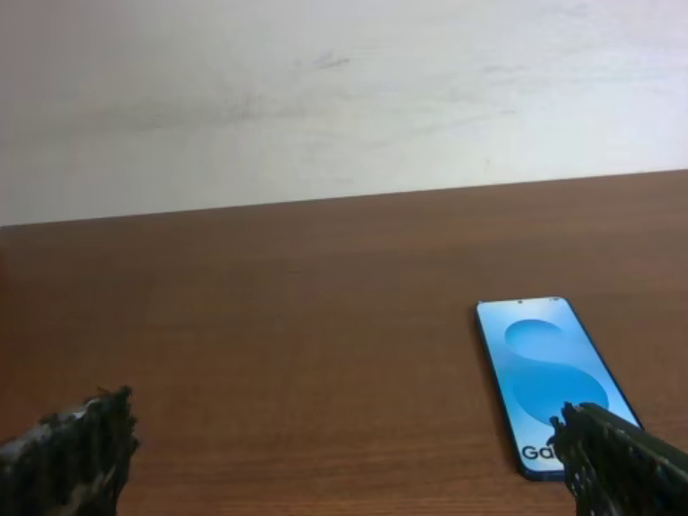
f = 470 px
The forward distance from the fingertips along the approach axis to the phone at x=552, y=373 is 7 inches.
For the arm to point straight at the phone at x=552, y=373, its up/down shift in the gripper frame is 5 inches down.
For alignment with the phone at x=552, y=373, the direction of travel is right.
